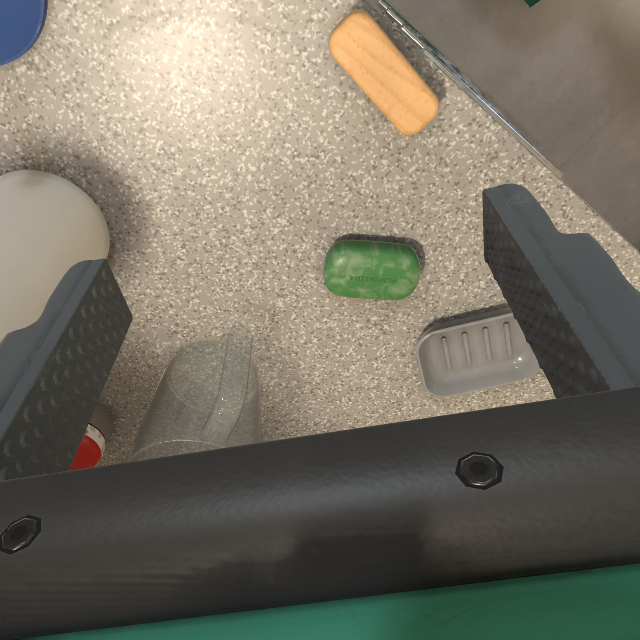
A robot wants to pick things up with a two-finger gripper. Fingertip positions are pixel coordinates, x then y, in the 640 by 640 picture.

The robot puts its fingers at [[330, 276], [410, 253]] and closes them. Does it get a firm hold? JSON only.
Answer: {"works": false, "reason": "too_narrow"}

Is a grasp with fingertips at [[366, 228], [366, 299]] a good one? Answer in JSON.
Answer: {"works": true}

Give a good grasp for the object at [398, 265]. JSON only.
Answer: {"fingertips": [[364, 300], [375, 227]]}

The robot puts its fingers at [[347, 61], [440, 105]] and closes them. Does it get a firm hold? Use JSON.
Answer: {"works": false, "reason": "finger_hits_object"}

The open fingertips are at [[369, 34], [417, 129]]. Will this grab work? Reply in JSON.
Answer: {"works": false, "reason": "finger_hits_object"}

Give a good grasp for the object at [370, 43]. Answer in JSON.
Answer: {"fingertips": [[353, 97], [411, 38]]}

